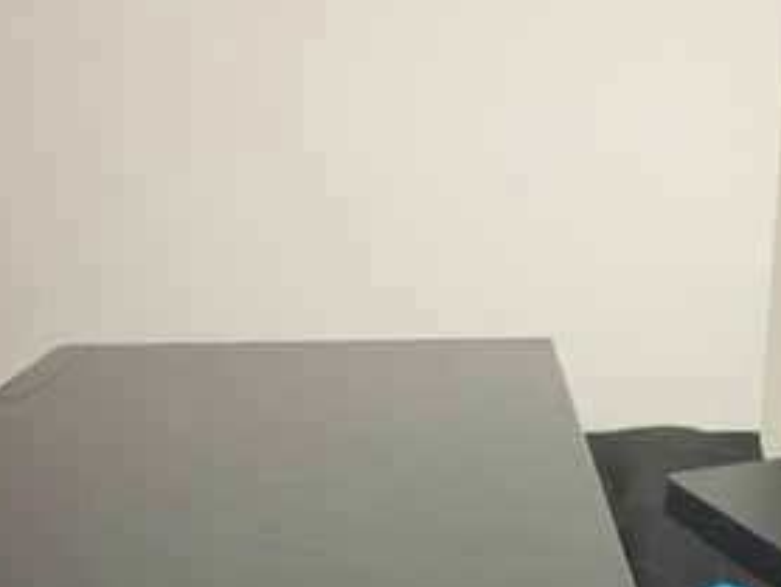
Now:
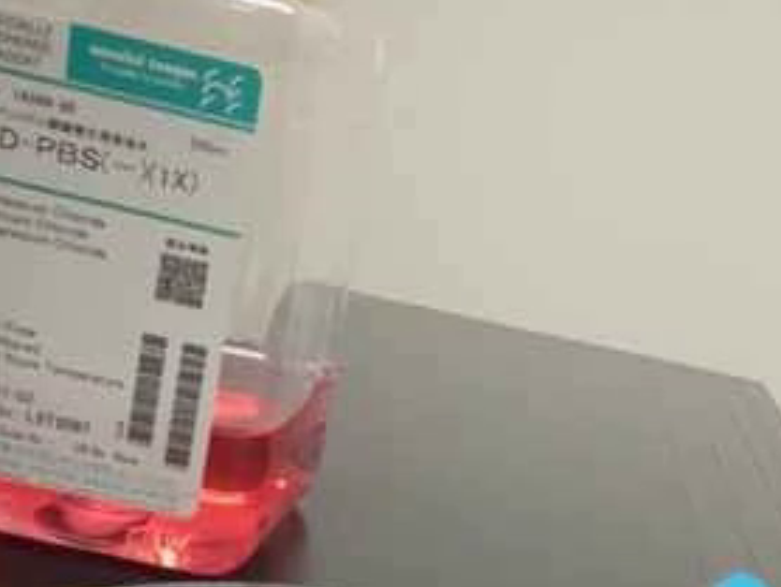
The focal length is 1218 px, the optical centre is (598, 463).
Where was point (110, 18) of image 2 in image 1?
out of view
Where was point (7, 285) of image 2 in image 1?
out of view
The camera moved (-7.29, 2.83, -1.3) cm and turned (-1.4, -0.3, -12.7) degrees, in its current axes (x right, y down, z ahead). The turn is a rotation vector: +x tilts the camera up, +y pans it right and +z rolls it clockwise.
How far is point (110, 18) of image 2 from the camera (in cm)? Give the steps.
Match in image 1: out of view, so can't triangulate
Estimated depth ≈ 19.8 cm
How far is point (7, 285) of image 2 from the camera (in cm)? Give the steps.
Match in image 1: out of view, so can't triangulate
Estimated depth ≈ 20.7 cm
